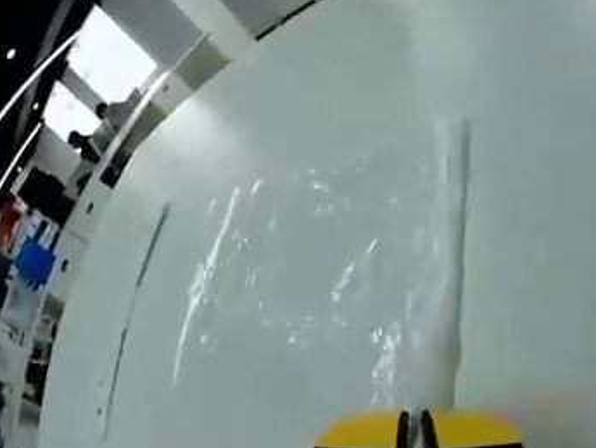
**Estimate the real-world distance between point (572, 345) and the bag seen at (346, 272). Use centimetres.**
Approximately 11.6 cm.

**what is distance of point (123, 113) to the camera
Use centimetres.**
Approximately 397.5 cm.

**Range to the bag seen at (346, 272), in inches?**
Approximately 7.4 in.

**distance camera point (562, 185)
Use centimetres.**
Approximately 12.5 cm.

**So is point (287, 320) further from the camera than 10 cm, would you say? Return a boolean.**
True

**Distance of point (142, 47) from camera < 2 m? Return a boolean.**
False

